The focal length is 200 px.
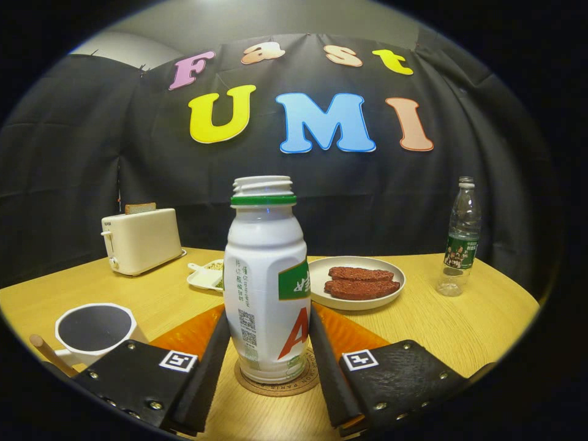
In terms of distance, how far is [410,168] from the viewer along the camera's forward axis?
2.096 feet

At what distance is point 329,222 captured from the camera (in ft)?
2.270

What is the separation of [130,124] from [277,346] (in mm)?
1311

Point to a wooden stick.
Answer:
(49, 355)

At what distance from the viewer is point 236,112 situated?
674 millimetres

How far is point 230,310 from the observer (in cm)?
10.5

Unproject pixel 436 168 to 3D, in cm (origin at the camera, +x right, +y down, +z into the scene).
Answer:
(57.2, -23.8, 62.4)

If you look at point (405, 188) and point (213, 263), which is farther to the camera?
point (405, 188)

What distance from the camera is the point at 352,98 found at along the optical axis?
0.622 metres

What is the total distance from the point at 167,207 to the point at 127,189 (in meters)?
0.321

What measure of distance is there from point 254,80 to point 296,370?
0.995m

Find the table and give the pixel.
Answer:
[457,324]

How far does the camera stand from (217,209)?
0.720m

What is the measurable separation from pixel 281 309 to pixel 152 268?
47.5 centimetres

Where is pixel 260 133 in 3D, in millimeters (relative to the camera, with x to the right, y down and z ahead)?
(-117, -374, 675)

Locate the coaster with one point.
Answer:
(276, 383)

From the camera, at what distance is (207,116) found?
0.686 meters

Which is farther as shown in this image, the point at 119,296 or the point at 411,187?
the point at 411,187

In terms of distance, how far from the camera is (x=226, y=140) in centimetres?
69.0
